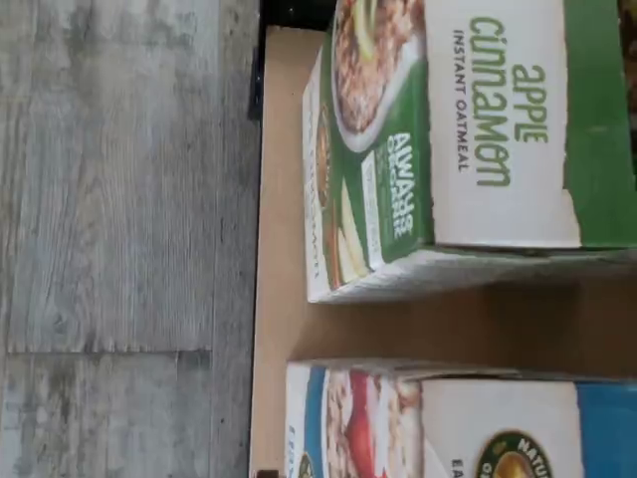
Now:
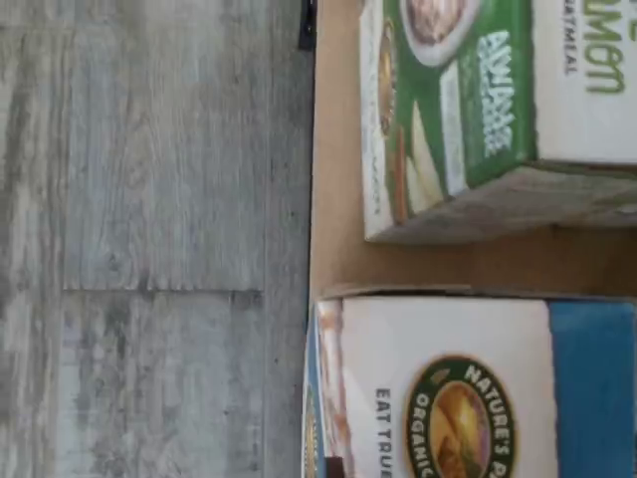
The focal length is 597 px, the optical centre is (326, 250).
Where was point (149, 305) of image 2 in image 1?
[95, 367]
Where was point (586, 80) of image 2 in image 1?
[477, 175]
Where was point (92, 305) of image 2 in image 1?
[36, 367]
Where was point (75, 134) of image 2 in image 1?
[26, 197]
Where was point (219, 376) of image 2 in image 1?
[164, 438]
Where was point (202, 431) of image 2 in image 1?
out of view
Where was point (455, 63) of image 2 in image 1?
[372, 153]
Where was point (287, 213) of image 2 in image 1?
[235, 274]
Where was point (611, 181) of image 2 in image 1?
[503, 261]
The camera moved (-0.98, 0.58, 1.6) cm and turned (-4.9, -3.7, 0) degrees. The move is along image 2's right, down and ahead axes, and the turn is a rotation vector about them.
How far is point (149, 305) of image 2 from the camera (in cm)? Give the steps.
Match in image 1: (95, 367)
Lens distortion: small
Without the rotation = (95, 367) rotated by (4.9, 3.7, 0) degrees = (141, 313)
Parallax in x = 141 - 149 = -8 px, too small to triangulate
Depth by eye ≈ 40.3 cm
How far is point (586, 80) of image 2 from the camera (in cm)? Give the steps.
Match in image 1: (477, 175)
Lens distortion: small
Without the rotation = (477, 175) rotated by (4.9, 3.7, 0) degrees = (521, 120)
Parallax in x = 521 - 586 = -65 px
Pixels from centre = 521 - 326 = 195 px
Depth = (focal length × move right - pixels from centre × move ahead) / parallax = (597 × (-0.98) - 195 × 1.6) / (-65) = (-585.06 - 312) / (-65) = -897.06 / (-65) = 13.8 cm
